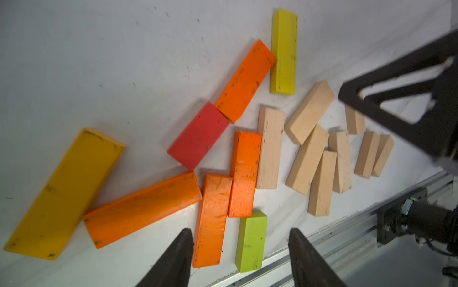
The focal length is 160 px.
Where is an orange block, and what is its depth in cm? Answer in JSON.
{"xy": [210, 223], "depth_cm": 16.4}
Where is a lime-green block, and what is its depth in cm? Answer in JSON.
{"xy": [251, 241], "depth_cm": 18.7}
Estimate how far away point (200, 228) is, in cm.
16.0
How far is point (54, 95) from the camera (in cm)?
12.1
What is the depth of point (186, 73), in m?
0.16
